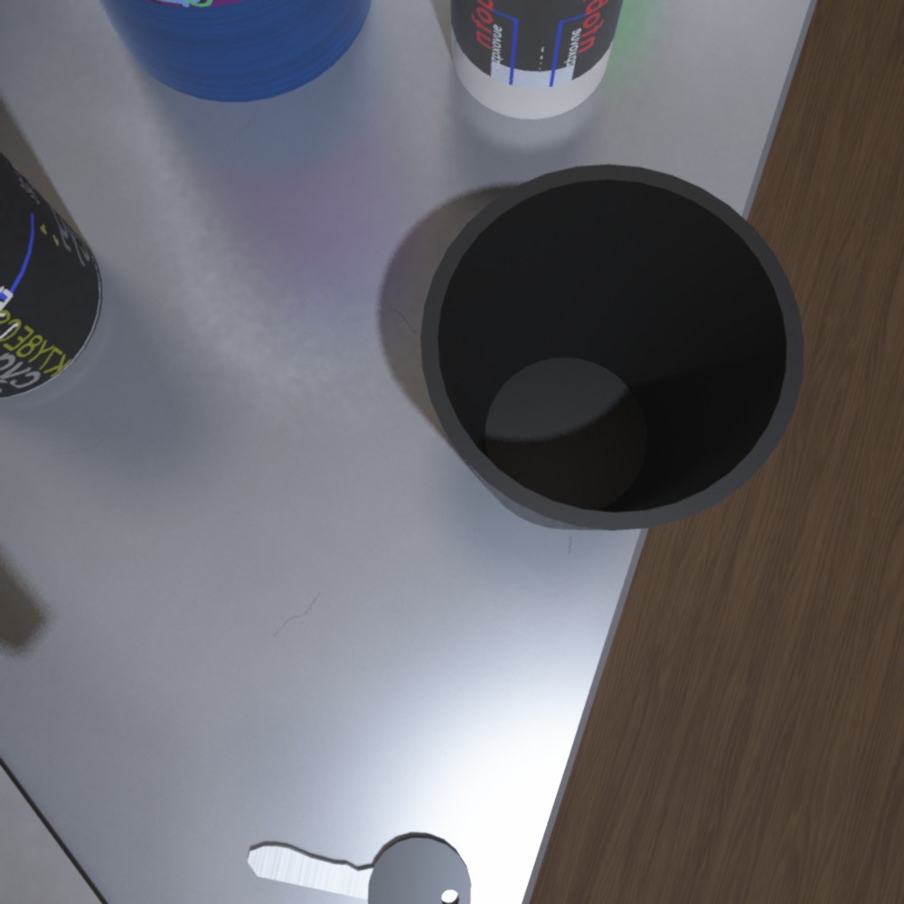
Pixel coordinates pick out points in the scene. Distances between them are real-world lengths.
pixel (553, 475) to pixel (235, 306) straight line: 94 mm
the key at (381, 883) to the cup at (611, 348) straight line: 137 mm
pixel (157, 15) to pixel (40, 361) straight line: 88 mm
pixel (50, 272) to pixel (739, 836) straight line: 850 mm
